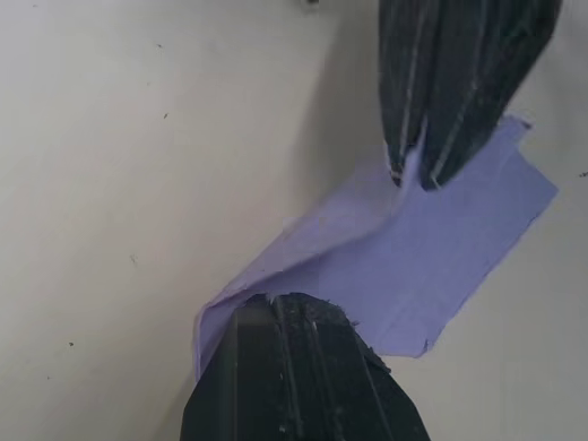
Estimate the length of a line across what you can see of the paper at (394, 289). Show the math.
Real span ≈ 4.4 cm
Opposite edges: (321, 204), (436, 338)
Span in pixels = √((436 − 321)² + (338 − 204)²) = 177 px
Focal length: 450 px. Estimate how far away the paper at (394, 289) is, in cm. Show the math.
Depth = focal length × real span ÷ span in pixels = 450 × 4.4 ÷ 177 = 11.2 cm
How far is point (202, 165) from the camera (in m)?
0.119
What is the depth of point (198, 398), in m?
0.070
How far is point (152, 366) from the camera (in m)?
0.097
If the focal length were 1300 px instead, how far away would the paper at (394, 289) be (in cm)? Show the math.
Depth = focal length × real span ÷ span in pixels = 1300 × 4.4 ÷ 177 = 32.3 cm
